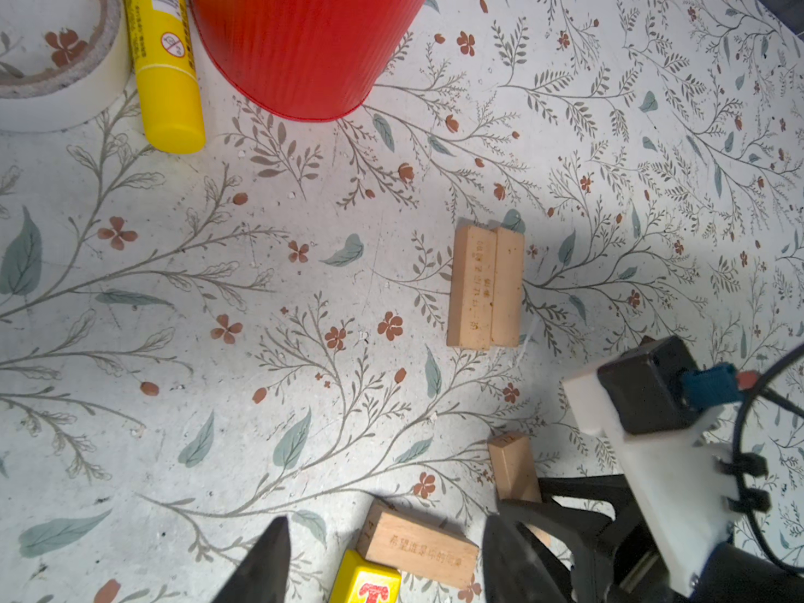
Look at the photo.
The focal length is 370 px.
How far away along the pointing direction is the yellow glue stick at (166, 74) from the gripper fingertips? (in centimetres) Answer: approximately 13.1 cm
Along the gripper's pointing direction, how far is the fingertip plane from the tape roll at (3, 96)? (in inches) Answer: approximately 4.0 in
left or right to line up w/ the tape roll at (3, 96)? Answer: left
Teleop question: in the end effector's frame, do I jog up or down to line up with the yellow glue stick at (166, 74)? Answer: up
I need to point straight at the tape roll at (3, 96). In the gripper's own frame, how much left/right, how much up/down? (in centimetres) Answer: left 14.2 cm / up 9.9 cm
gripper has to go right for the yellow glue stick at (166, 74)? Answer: no
